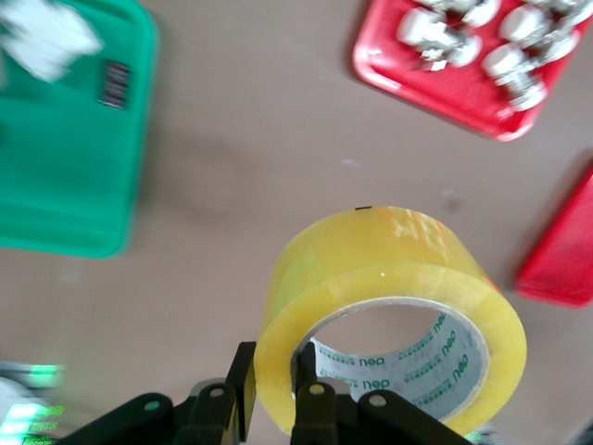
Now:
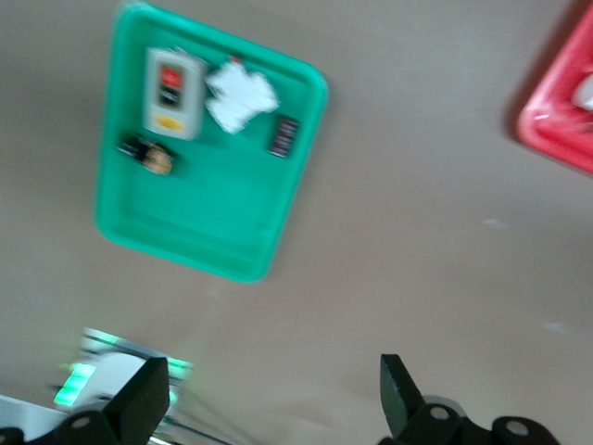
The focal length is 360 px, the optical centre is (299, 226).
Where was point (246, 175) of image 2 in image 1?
[80, 134]
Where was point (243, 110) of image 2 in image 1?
[55, 51]
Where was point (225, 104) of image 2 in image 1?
[31, 44]
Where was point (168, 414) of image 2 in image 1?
[42, 433]
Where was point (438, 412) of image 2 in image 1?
on the gripper
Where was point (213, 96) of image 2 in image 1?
[11, 34]
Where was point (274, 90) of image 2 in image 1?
[94, 29]
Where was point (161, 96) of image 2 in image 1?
out of view
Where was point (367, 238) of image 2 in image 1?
[232, 192]
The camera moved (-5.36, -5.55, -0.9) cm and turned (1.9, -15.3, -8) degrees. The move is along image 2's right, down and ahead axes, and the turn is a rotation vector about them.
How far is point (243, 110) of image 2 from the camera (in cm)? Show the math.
In image 1: (55, 51)
Lens distortion: small
With the camera's turn undone = (55, 51) rotated by (-1.9, 15.3, 8) degrees = (200, 63)
Shift in y = 63 - 110 = -47 px
Pixels from centre = 63 - 226 = -163 px
Depth = (focal length · move down - pixels from centre · move ahead) / shift = (360 · (-5.55) - (-163) · (-0.9)) / (-47) = (-1998 - 146.7) / (-47) = -2144.7 / (-47) = 45.6 cm
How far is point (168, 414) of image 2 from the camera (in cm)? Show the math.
In image 1: (42, 433)
Lens distortion: small
With the camera's turn undone = (42, 433) rotated by (-1.9, 15.3, 8) degrees = (141, 391)
Shift in x = 141 - 168 = -27 px
Pixels from centre = 141 - 299 = -158 px
Depth = (focal length · move right - pixels from centre · move ahead) / shift = (360 · (-5.36) - (-158) · (-0.9)) / (-27) = (-1929.6 - 142.2) / (-27) = -2071.8 / (-27) = 76.7 cm
